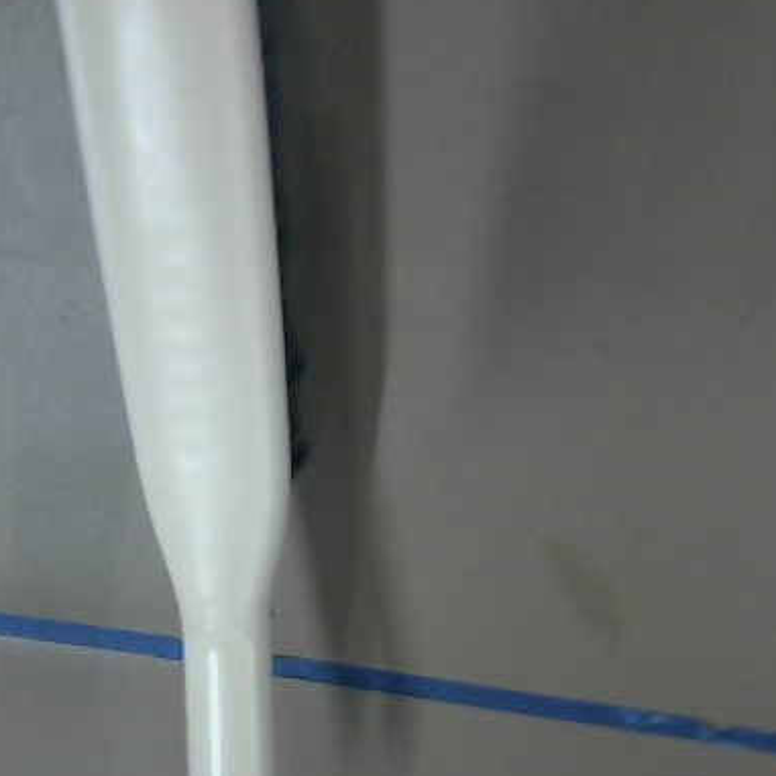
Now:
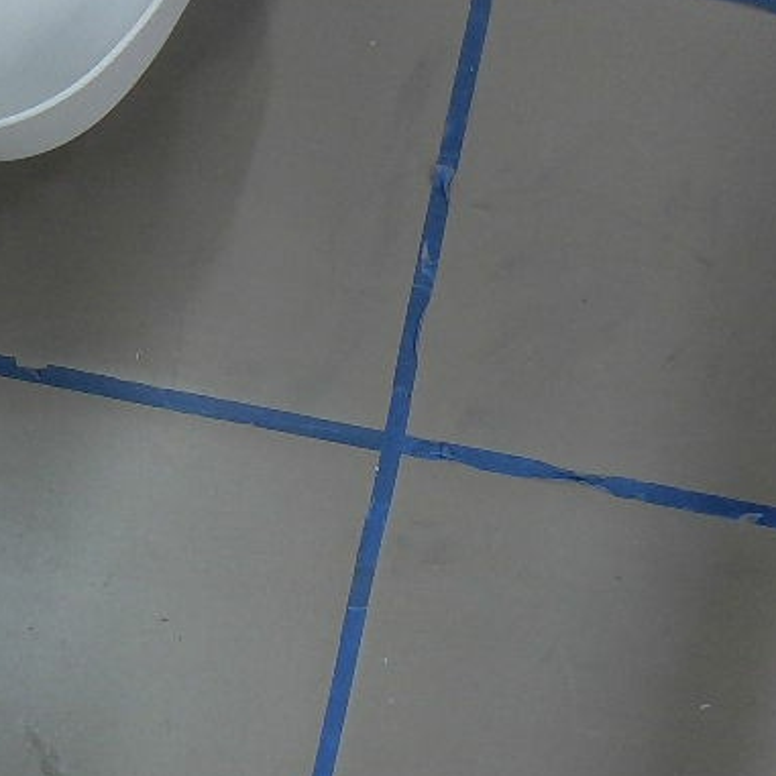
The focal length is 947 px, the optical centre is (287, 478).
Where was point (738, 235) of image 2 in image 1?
out of view
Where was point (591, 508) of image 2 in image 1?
out of view
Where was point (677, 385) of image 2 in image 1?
out of view
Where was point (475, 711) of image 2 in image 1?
out of view
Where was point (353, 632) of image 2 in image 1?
out of view
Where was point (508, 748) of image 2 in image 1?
out of view
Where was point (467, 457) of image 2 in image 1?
out of view
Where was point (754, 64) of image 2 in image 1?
out of view
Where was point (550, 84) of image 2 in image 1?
out of view
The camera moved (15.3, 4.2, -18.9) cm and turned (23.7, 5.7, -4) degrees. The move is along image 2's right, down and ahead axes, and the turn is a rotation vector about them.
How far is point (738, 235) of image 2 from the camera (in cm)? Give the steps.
In image 1: out of view, so can't triangulate
Estimated depth ≈ 45.2 cm
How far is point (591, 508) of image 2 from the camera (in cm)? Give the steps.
In image 1: out of view, so can't triangulate
Estimated depth ≈ 46.4 cm
